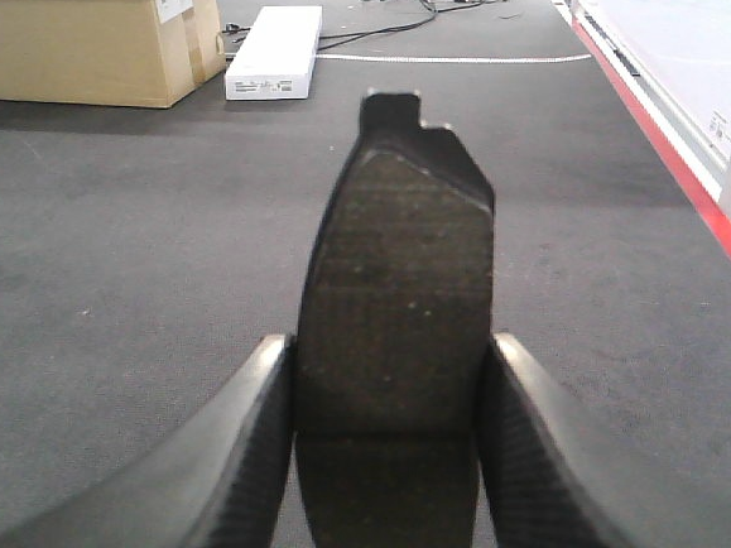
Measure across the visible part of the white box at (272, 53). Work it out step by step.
Physical size ≈ 14.4 cm
Endpoints: (236, 53), (314, 53)
Size in the image = 314 - 236 = 78 px
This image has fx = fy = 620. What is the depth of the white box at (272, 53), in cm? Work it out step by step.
Depth = focal length × physical size / size in the image = 620 × 14.4 / 78 = 114.5 cm
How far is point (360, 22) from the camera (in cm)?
159.8
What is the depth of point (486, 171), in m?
0.81
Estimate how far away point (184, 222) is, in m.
0.70
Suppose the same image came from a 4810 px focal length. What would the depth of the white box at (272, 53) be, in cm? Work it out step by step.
Depth = focal length × physical size / size in the image = 4810 × 14.4 / 78 = 888.0 cm
